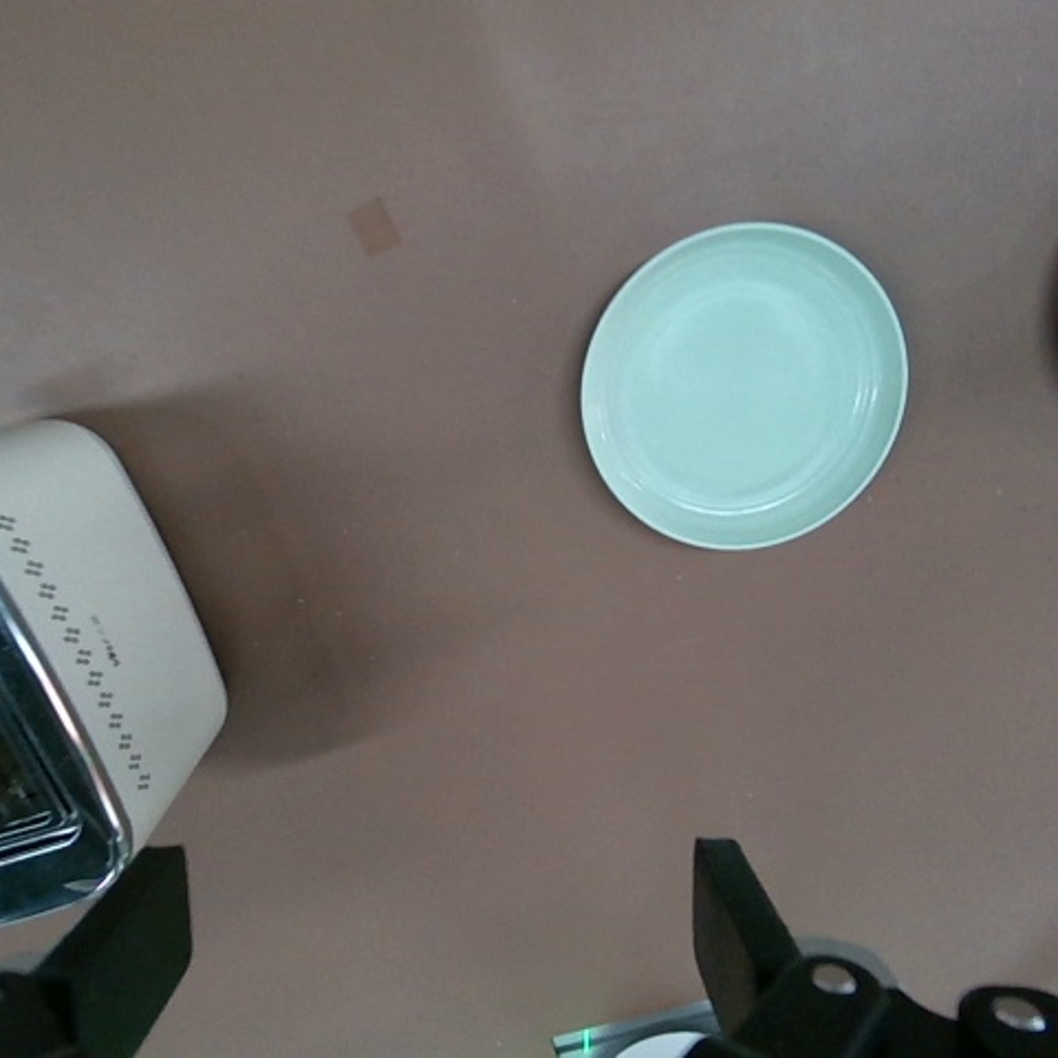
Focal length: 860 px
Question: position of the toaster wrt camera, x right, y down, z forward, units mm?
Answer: [-243, 76, 416]

